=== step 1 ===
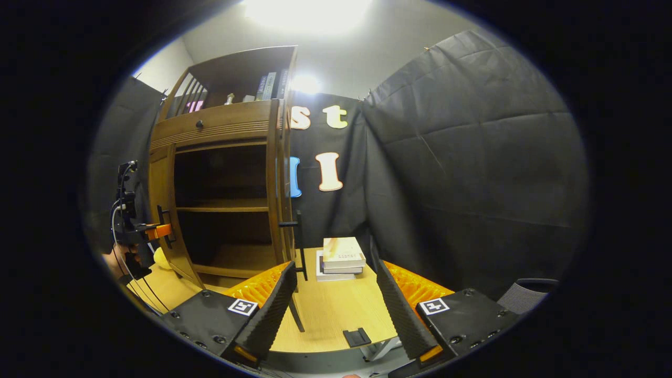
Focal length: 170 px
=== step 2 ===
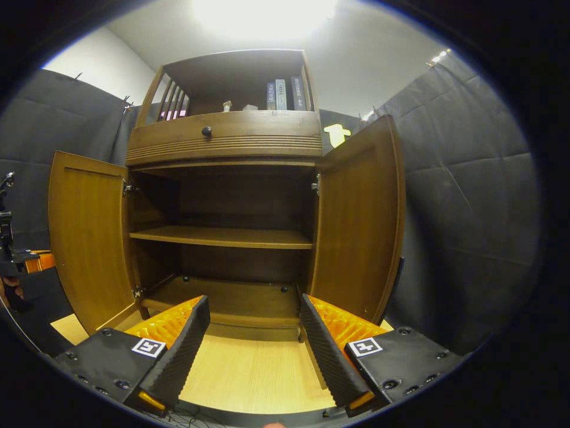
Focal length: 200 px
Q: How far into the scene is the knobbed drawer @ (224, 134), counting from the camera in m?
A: 0.425 m
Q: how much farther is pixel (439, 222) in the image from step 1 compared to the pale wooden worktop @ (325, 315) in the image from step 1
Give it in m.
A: 0.183 m
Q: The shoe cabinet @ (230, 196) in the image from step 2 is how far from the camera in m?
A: 0.745 m
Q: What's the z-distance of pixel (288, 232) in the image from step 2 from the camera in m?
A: 0.643 m
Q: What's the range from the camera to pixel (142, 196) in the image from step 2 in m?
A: 0.485 m
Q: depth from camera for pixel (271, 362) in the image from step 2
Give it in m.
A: 0.387 m
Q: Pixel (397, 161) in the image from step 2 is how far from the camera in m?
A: 0.173 m
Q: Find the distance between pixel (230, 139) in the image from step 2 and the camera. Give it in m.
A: 0.426 m
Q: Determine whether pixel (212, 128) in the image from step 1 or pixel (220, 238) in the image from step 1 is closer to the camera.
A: pixel (212, 128) in the image from step 1
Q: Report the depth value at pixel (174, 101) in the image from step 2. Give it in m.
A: 0.628 m
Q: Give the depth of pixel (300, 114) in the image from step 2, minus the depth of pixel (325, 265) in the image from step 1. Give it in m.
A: -0.181 m
